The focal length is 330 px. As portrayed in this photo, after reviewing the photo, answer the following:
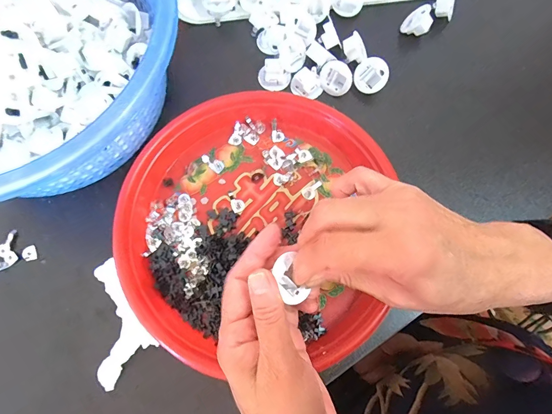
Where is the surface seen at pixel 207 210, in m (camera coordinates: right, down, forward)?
(-0.062, 0.003, 0.302)

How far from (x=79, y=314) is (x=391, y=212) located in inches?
10.67

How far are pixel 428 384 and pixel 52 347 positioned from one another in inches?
12.65

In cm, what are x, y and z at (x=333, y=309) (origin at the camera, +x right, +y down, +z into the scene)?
(5.0, 8.8, 28.7)

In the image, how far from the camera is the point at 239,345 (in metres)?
0.20

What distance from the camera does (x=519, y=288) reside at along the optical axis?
7.48 inches

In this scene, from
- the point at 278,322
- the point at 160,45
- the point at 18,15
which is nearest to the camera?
the point at 278,322

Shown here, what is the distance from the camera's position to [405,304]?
194 mm

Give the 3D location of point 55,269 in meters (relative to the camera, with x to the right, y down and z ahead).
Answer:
(-0.198, 0.056, 0.300)

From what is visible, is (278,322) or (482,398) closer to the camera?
(278,322)

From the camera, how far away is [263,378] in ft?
0.61

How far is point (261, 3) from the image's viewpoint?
1.176 ft

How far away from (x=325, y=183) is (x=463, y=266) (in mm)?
154

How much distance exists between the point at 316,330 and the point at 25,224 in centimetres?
28.1

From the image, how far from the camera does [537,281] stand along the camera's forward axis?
0.626ft

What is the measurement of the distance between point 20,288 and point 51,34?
0.22 meters

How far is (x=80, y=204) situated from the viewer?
12.35 inches

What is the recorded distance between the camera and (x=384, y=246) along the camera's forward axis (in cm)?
17.2

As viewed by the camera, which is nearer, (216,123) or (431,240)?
(431,240)

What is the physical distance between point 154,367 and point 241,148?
0.21 metres

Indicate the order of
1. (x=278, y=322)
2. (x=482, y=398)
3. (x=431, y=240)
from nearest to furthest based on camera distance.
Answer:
(x=431, y=240)
(x=278, y=322)
(x=482, y=398)

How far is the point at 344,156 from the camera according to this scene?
0.32m

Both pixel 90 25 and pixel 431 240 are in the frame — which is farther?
pixel 90 25
